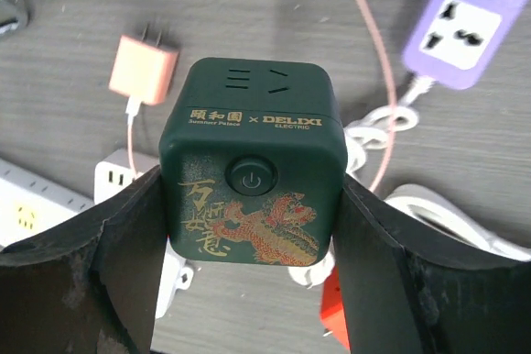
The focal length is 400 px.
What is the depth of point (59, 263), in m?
0.07
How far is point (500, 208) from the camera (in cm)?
30.0
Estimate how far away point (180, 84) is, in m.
0.33
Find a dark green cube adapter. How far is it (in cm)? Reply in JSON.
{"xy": [254, 149], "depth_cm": 11.4}
